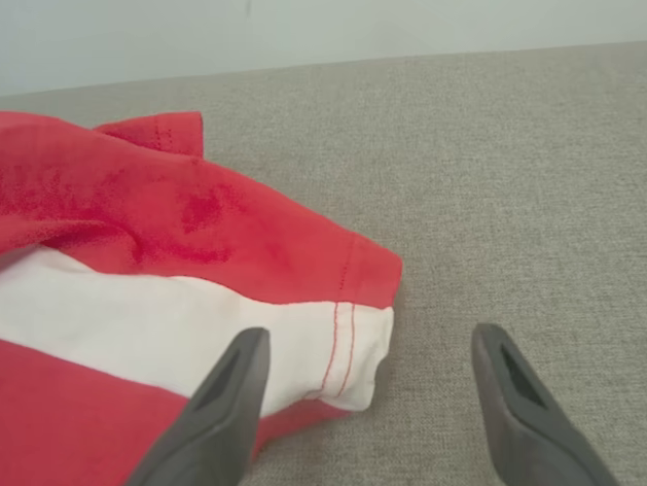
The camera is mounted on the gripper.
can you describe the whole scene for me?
a piece of red and white cloth with stitched edges lies loosely folded on a grey-beige woven-looking surface. two dark grey gripper fingers reach in from the bottom, and a pale strip runs along the top.

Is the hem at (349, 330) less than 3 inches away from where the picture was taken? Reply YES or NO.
NO

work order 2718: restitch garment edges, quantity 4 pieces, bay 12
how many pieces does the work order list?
4 pieces

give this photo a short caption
striped fabric near a gripper

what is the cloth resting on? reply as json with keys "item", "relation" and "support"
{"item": "cloth", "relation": "on", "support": "grey-beige surface"}

